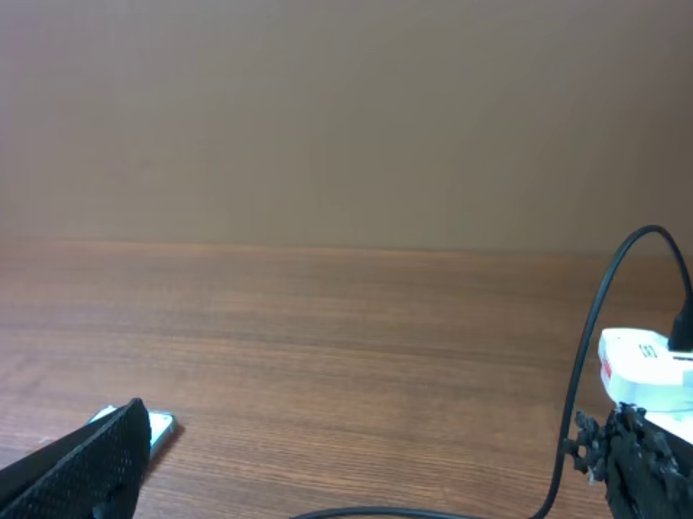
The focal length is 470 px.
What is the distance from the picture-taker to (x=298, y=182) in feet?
2.091

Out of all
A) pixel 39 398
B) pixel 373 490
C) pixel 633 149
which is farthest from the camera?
pixel 633 149

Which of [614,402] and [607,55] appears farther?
[607,55]

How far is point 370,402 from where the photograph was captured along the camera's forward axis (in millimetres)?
370

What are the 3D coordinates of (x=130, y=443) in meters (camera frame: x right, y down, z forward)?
(-0.041, 0.035, 0.091)

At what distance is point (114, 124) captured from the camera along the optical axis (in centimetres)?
66.4

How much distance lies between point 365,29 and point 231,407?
0.428m

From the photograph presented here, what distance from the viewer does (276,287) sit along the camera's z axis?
56.3 centimetres

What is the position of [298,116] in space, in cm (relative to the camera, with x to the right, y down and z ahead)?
(-6.0, -18.2, 59.8)

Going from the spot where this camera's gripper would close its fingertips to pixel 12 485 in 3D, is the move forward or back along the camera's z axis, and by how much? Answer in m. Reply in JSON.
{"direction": "back", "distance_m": 0.030}

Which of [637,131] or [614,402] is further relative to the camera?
[637,131]

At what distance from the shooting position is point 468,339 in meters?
0.436

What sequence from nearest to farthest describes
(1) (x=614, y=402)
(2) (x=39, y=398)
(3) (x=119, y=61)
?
(1) (x=614, y=402), (2) (x=39, y=398), (3) (x=119, y=61)

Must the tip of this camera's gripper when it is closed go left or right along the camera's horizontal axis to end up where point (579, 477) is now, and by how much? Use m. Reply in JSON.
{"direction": "right", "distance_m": 0.143}

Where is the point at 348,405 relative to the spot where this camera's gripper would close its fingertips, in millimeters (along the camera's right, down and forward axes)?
(-4, 81, 274)

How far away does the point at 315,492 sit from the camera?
0.300 metres

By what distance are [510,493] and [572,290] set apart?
285 mm

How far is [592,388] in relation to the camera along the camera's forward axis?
361mm

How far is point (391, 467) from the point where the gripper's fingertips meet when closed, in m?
0.242

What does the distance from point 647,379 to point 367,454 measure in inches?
7.60

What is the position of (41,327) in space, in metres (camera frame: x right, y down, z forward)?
(-0.325, 0.073, 0.519)

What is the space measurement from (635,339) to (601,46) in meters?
0.341

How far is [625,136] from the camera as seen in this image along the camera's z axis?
1.701ft

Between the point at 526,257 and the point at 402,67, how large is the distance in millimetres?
280

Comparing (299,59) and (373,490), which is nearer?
(373,490)

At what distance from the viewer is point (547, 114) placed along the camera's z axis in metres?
0.528

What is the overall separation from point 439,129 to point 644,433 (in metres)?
0.525
